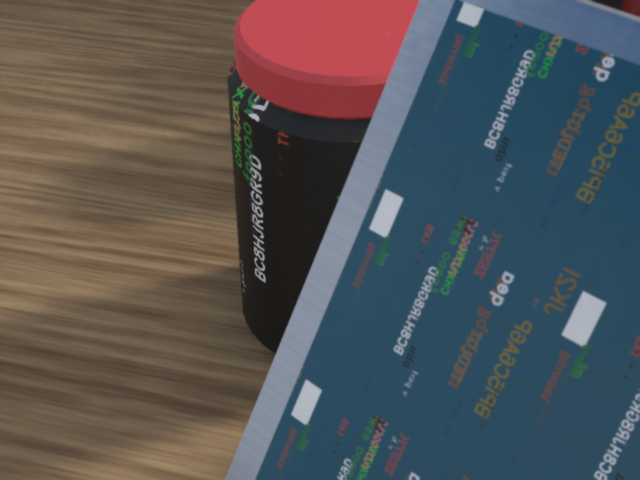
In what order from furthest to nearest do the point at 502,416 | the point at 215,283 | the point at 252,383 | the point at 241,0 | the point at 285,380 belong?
the point at 241,0, the point at 215,283, the point at 252,383, the point at 285,380, the point at 502,416

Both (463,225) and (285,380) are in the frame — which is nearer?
(463,225)

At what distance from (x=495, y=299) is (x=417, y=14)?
69 millimetres

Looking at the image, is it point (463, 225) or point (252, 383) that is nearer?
point (463, 225)

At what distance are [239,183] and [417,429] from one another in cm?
13.3

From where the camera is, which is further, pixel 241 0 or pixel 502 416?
pixel 241 0

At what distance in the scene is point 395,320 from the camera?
0.209 meters

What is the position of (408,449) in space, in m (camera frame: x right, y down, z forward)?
(0.021, 0.049, 0.207)

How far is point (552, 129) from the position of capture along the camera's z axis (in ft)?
0.619

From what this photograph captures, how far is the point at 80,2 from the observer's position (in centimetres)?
59.6

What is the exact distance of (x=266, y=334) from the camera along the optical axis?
0.342m

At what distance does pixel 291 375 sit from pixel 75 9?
43.7 centimetres

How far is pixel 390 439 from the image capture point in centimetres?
21.0

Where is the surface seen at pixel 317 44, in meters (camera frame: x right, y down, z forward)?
(-0.001, -0.062, 0.277)

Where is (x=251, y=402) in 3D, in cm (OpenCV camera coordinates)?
(-2.6, 6.2, 33.4)

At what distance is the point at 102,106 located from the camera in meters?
0.495

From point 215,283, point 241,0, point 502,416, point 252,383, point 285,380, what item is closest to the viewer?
point 502,416

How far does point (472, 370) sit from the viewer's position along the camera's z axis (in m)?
0.198

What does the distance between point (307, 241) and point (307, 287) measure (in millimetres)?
76

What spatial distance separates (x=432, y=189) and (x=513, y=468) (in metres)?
0.065

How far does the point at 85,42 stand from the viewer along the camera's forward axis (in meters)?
0.553

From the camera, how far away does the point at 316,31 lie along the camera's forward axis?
28.4 cm
